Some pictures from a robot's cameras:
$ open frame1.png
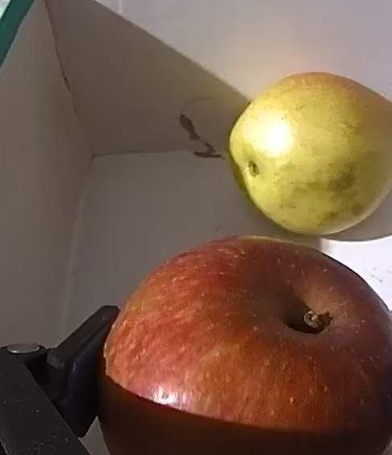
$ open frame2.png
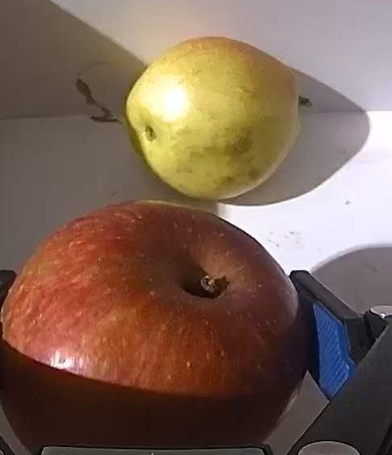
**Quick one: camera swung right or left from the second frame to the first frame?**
Left

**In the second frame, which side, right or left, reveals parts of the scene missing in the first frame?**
Right

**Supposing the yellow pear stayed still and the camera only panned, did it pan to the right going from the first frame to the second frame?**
Yes

